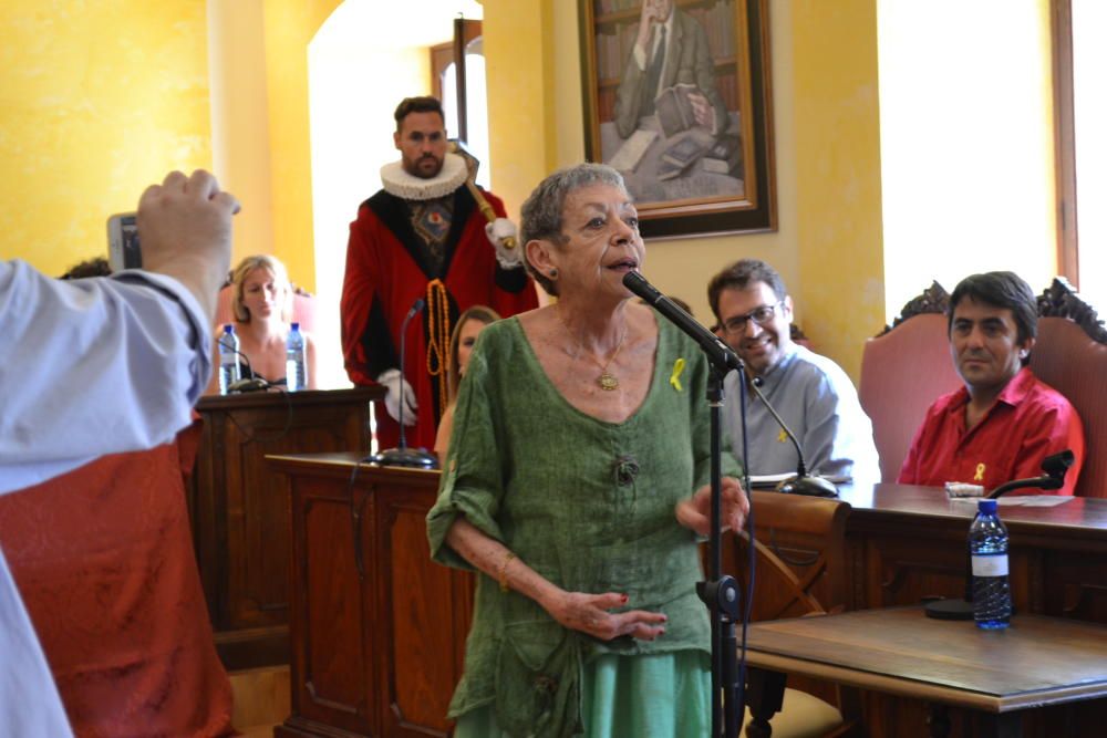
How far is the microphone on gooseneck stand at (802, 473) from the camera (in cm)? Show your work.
Edge pixels: (750, 379), (834, 498)
Real size parallel to the image plane ≈ 30.9 cm
Apparent size = √((834 − 750)² + (498 − 379)²) = 146 px
Focal length ≈ 1520 px
Depth = focal length × real size / apparent size = 1520 × 30.9 / 146 = 321.7 cm
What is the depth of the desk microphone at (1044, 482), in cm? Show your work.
Edge pixels: (990, 498), (1070, 449)
Real size parallel to the image plane ≈ 16.4 cm
Apparent size = √((1070 − 990)² + (498 − 449)²) = 94 px
Depth = focal length × real size / apparent size = 1520 × 16.4 / 94 = 265.2 cm
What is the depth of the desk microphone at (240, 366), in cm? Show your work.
Edge pixels: (230, 326), (230, 394)
Real size parallel to the image plane ≈ 24.1 cm
Apparent size = 394 − 326 = 68 px
Depth = focal length × real size / apparent size = 1520 × 24.1 / 68 = 538.7 cm
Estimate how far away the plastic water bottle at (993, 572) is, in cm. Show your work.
Edge pixels: (985, 499), (992, 630)
Real size parallel to the image plane ≈ 21.8 cm
Apparent size = √((992 − 985)² + (630 − 499)²) = 131 px
Depth = focal length × real size / apparent size = 1520 × 21.8 / 131 = 252.9 cm
